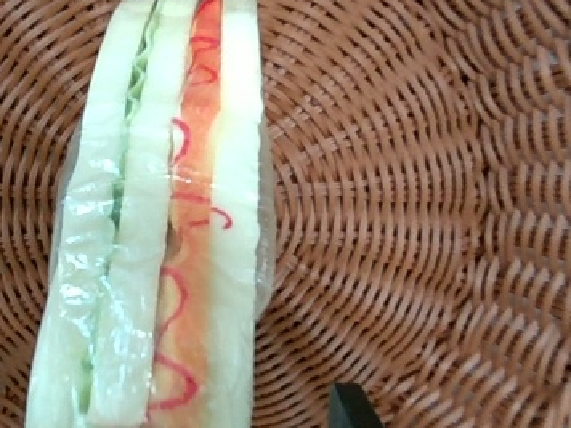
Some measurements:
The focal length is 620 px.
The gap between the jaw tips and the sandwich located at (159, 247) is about 4 cm.
